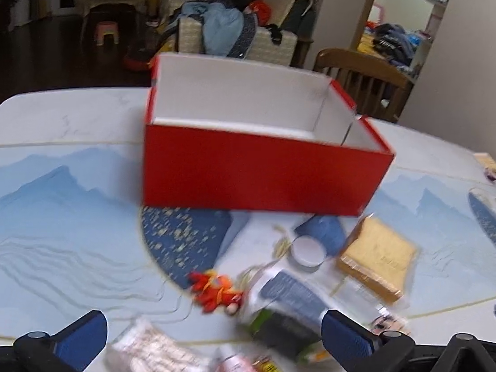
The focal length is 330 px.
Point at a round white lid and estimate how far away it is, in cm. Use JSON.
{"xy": [306, 251], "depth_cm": 34.3}
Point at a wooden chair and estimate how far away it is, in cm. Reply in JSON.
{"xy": [361, 71], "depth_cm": 105.8}
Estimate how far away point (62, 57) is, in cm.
241.5
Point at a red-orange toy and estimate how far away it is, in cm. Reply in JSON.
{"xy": [216, 291], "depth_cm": 29.1}
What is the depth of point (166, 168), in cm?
32.4
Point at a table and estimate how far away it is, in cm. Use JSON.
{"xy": [18, 213], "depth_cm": 33.0}
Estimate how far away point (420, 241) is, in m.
0.408
